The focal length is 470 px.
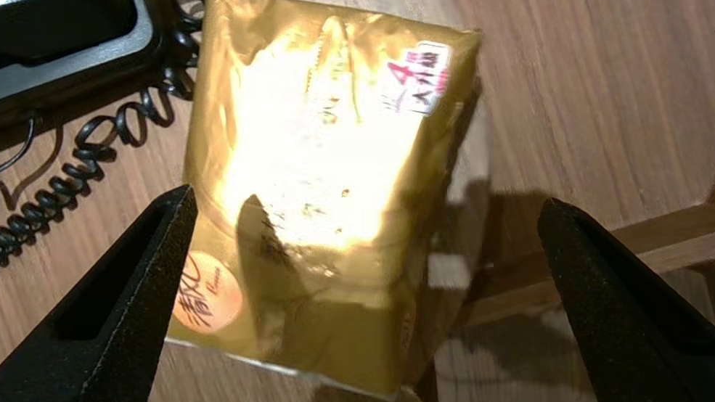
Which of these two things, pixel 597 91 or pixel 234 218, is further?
pixel 597 91

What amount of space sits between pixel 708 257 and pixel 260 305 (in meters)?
0.210

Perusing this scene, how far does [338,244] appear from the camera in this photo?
0.160m

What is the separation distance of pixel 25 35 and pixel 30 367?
0.162 m

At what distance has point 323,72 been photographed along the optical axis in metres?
0.158

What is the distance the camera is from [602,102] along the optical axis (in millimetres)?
277

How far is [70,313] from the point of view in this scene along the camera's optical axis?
0.276 feet

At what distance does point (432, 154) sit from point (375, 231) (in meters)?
0.032

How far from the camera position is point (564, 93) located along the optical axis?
0.916 ft

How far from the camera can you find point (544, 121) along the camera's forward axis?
0.926 feet

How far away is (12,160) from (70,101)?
0.138 feet

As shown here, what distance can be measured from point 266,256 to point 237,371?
0.391 feet

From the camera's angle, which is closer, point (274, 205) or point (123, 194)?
point (274, 205)

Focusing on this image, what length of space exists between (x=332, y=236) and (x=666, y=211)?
8.73 inches

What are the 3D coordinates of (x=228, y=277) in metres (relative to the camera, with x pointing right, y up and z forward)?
(-0.046, -0.027, 0.166)

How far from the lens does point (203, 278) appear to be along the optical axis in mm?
167

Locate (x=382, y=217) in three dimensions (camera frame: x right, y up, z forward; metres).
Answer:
(0.008, -0.006, 0.158)

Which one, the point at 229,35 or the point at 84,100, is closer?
the point at 229,35

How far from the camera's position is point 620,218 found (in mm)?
282

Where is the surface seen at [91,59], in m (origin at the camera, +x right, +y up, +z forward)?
(-0.115, 0.061, 0.200)

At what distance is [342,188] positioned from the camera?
0.159 metres
